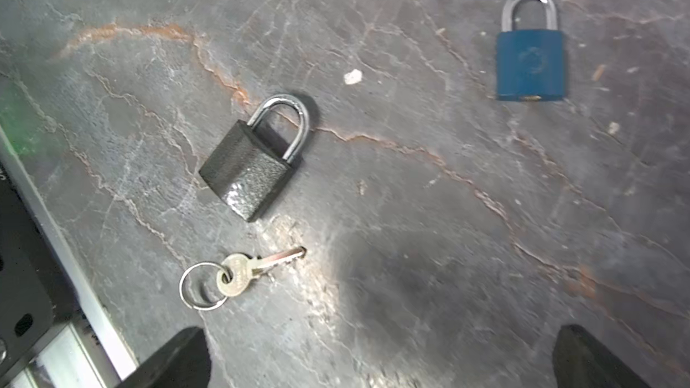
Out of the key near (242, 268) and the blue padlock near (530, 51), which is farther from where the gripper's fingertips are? blue padlock
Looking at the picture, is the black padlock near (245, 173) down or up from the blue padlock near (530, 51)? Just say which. down
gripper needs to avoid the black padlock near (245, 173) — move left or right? right
